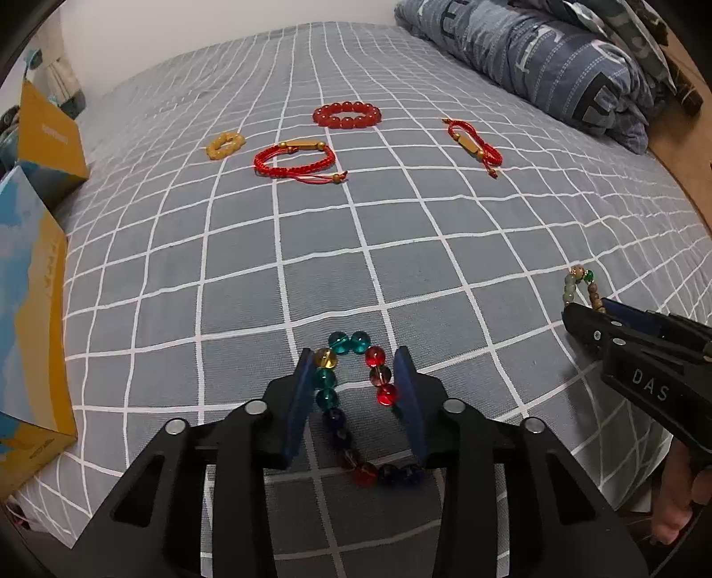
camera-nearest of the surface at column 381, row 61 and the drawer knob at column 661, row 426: Not in frame
can see the grey checked bedspread: Yes
distance between the surface at column 571, row 387 and the surface at column 524, row 407: 1.4 inches
